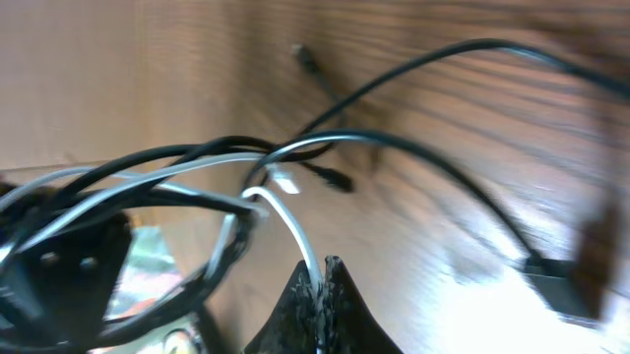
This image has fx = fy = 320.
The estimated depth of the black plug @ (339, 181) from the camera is 23.4cm.
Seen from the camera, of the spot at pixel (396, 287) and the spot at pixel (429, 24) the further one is the spot at pixel (396, 287).
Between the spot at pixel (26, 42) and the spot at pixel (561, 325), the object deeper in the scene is the spot at pixel (26, 42).
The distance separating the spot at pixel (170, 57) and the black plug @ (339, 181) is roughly 48.3cm.
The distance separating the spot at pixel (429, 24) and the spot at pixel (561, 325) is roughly 14.8cm.
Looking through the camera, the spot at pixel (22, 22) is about 63.0cm away.
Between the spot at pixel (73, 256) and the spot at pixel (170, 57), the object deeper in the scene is the spot at pixel (170, 57).
